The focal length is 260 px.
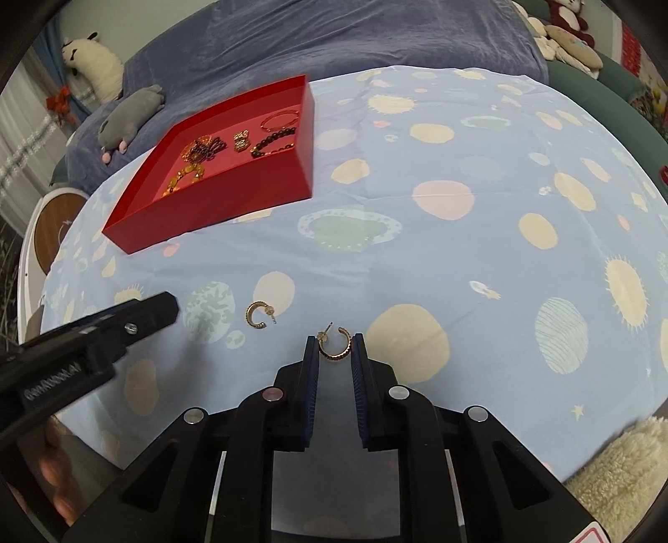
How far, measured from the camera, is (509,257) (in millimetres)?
142

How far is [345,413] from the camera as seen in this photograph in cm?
12.2

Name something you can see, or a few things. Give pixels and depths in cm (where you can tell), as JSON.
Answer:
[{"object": "red tray", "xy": [234, 205], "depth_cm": 19.9}, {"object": "cloth-covered table", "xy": [439, 233], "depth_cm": 16.2}, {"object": "fluffy cream rug", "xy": [617, 467]}]

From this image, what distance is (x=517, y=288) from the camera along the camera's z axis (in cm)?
13.1

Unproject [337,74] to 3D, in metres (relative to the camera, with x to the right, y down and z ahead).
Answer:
(0.007, -0.678, 0.651)

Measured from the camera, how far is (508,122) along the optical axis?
219 millimetres

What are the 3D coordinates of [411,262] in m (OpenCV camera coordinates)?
(0.047, -0.011, 0.156)

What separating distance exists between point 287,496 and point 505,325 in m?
0.154

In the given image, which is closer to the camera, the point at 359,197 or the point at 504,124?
the point at 359,197

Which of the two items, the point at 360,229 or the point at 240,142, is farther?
the point at 240,142

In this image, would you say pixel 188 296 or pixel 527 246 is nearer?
pixel 527 246

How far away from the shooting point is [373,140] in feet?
0.757

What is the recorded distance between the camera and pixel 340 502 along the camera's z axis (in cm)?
9.6

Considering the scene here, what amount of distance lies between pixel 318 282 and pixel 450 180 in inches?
5.29

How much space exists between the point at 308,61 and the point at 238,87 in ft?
0.867

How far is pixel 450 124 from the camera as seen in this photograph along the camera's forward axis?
0.749 feet

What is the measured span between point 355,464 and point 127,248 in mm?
304

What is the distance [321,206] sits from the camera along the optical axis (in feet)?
0.637
